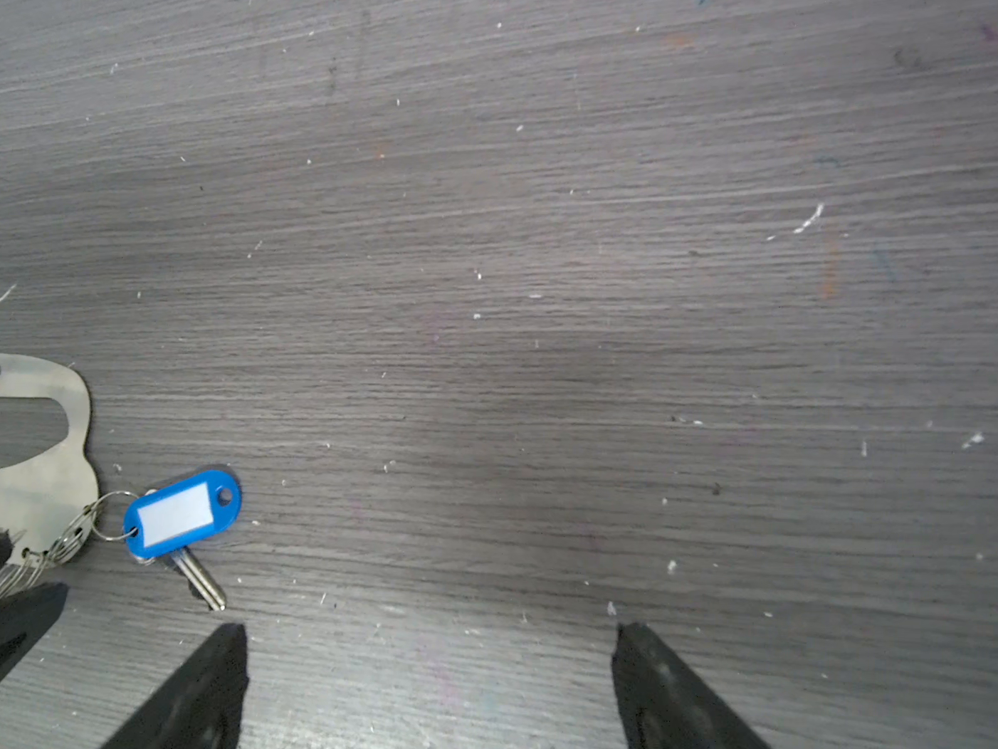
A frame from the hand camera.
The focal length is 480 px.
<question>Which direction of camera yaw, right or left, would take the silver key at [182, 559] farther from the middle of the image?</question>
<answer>Right</answer>
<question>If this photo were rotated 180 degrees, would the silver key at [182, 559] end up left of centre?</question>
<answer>No</answer>
